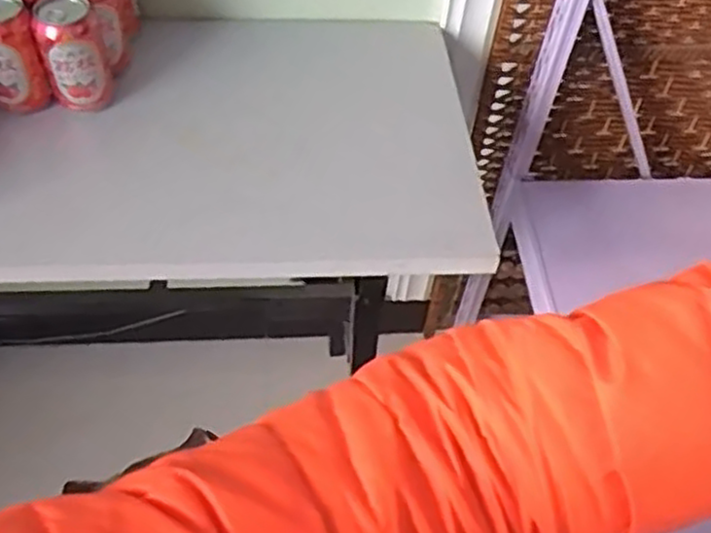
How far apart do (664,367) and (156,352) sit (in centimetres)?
145.2

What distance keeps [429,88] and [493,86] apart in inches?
7.58

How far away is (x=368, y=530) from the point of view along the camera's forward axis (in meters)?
0.24

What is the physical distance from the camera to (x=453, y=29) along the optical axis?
0.96 m

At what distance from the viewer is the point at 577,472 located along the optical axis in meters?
0.25

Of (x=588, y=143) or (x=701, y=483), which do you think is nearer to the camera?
(x=701, y=483)

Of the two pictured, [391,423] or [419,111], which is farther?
[419,111]

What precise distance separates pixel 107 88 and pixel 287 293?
11.94 inches

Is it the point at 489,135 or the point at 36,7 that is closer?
the point at 36,7

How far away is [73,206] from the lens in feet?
2.61

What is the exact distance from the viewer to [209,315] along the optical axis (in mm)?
1434

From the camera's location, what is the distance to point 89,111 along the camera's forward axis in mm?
796

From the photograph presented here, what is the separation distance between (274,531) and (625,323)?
0.14m

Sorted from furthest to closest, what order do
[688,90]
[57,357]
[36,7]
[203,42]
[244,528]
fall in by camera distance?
[57,357] > [688,90] > [203,42] > [36,7] > [244,528]

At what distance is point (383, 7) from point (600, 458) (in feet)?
2.99

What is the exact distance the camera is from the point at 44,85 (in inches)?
30.41

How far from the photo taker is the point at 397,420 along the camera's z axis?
261 mm

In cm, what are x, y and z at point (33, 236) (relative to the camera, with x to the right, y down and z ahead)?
(-34.5, -3.2, 78.4)

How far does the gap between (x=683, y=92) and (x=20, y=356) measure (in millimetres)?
1323

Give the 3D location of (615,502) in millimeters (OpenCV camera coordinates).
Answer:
(90, 81, 257)

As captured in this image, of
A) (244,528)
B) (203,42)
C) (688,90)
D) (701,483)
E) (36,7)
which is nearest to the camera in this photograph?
(244,528)

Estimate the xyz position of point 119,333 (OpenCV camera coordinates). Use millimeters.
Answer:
(-477, 134, 1482)

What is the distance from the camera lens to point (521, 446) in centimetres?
25.8
